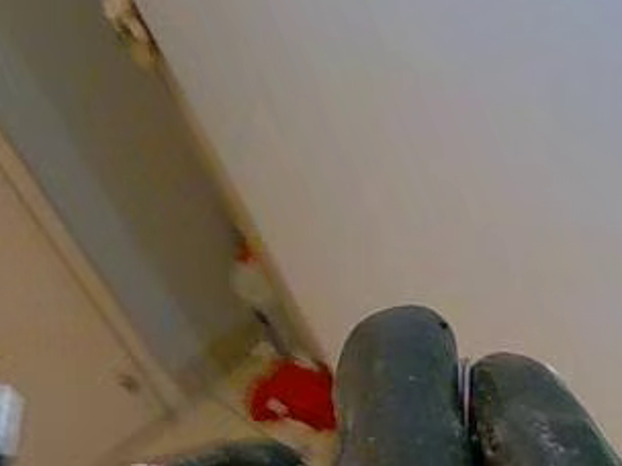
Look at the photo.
(1) Estimate depth: the spot at (422, 325). Report lengths in centimeters. Format: JSON
Solution: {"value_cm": 9.0}
(2) Which is closest to the camera between the spot at (354, 344) and the spot at (504, 129)? Format: JSON
Solution: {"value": "spot at (354, 344)"}
(3) What depth does the camera see the spot at (594, 50) at? Report lengths in centimeters. Format: JSON
Solution: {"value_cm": 37.9}
(4) What distance is the spot at (389, 35) from the camera at? Report lengths in centimeters. Format: JSON
Solution: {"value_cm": 51.9}
(5) Distance of the spot at (557, 172) relative to the spot at (389, 35)? Report lengths in centimeters. Format: JSON
Solution: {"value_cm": 14.1}
(6) Depth estimate for the spot at (400, 358), please. Report lengths in centimeters. Format: JSON
Solution: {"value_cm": 8.1}
